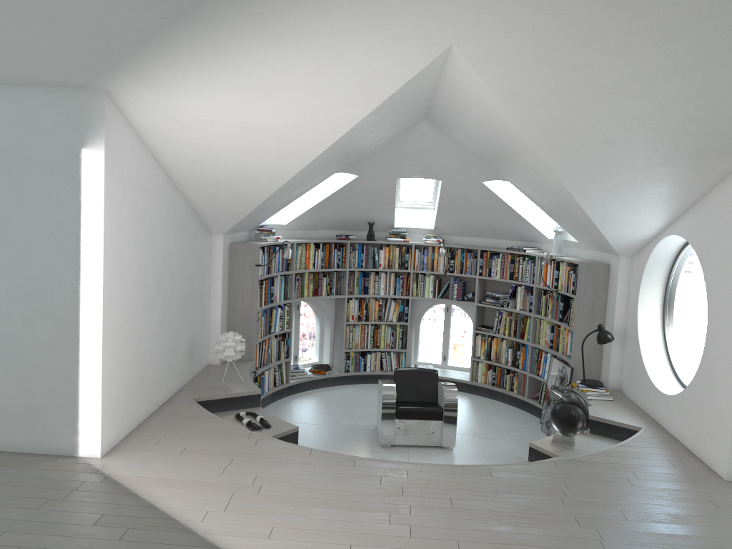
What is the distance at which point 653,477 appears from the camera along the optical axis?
4.72 metres

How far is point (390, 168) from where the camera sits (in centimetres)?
781

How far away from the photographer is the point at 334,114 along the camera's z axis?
4.45 m

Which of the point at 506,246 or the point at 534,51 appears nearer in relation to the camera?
the point at 534,51

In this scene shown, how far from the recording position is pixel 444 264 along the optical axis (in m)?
8.78

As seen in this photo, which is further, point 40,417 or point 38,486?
point 40,417

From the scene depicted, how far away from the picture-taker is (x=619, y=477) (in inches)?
185

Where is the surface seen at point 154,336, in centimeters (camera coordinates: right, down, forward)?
(-183, 70, 548)

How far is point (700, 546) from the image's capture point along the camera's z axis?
12.4 feet

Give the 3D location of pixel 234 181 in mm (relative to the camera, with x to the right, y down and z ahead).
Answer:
(-1174, -661, 5642)

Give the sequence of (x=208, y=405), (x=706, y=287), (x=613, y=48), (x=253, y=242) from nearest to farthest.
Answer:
(x=613, y=48)
(x=706, y=287)
(x=208, y=405)
(x=253, y=242)

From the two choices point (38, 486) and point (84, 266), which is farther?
point (84, 266)

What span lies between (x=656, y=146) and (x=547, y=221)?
358 centimetres

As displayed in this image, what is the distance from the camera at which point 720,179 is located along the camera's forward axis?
4986 mm

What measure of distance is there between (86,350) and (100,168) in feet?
4.24

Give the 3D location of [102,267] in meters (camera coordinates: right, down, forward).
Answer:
(-1.85, 0.09, 4.45)

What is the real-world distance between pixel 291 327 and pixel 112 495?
170 inches

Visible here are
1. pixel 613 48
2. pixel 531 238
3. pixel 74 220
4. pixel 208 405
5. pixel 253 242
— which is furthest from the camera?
pixel 531 238

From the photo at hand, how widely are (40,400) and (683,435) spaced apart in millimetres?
5166

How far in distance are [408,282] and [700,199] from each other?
444 centimetres

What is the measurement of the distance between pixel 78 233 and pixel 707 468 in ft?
16.5

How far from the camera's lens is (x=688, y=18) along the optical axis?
3.31 metres

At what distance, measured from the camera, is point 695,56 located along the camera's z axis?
3.60m
